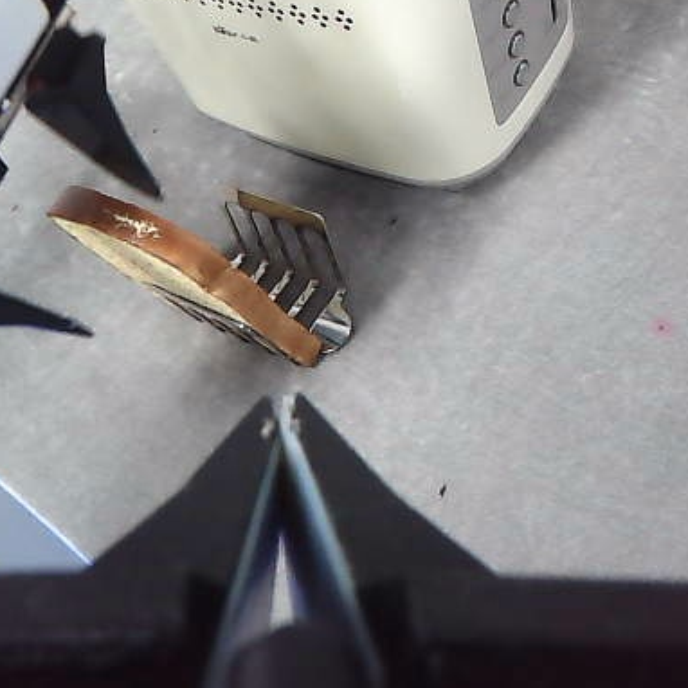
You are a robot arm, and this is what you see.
How far is the toaster near <323, 31> from the fingertips, broken down into sideways, up-down and forward-back? Round it.
1 in to the right, then 1 in up, then 12 in forward
How far in front of the end effector tip, along its axis, is the rack near <296, 272>? Round it.
approx. 13 in
Do we move right or left to line up with the bread near <199, 272>?
left
